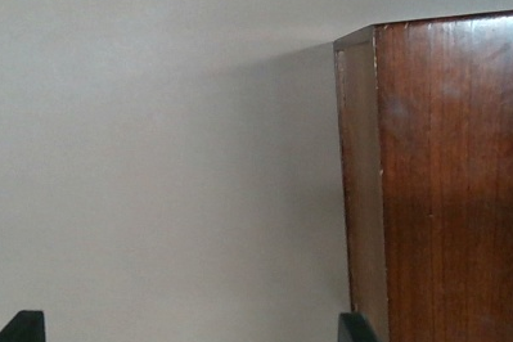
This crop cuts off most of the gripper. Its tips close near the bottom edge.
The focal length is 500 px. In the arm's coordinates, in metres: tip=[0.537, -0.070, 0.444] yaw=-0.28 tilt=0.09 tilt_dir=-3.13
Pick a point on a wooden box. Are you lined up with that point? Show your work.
Wooden box: pixel (502, 224)
Spot straight below the gripper: (245, 159)
Offset right in the picture ≈ 0.207 m
Offset up in the picture ≈ -0.026 m
Picture right, in the arm's axes = (cos(yaw), sin(yaw)) = (cos(-0.28), sin(-0.28)) = (0.961, -0.276)
Picture up, in the arm's axes = (-sin(yaw), cos(yaw)) = (0.276, 0.961)
Move = offset right × picture right + offset up × picture up = 0.207 × (0.961, -0.276) + (-0.026) × (0.276, 0.961) = (0.192, -0.082) m
Target = tip + move = (0.537, -0.070) + (0.192, -0.082) = (0.729, -0.152) m
Distance to move = √(0.192² + (-0.082)²) = 0.209 m
Lined up (within 0.02 m)? 0.209 ≥ 0.02, so no
